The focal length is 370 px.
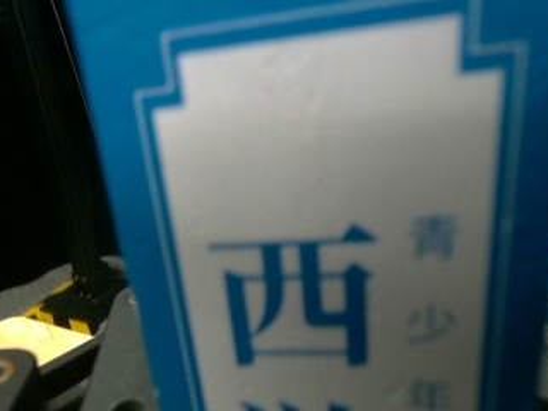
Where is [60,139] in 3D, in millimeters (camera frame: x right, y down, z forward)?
(-686, -212, 1151)

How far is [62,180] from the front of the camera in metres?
1.180

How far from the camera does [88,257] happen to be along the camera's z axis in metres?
1.315

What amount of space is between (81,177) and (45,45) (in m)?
0.421

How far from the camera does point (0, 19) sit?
992 mm

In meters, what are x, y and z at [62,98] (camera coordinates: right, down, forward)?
(-0.669, -0.339, 1.132)

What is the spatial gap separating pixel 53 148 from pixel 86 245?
0.368 metres

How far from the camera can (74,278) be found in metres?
1.347

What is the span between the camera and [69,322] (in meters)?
1.209

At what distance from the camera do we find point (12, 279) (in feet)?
4.005

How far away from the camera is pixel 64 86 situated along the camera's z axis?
3.707 feet

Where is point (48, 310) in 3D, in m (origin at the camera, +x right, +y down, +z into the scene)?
(-0.790, 0.370, 1.253)

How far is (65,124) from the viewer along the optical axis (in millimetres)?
1158

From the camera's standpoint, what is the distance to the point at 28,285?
127.7cm
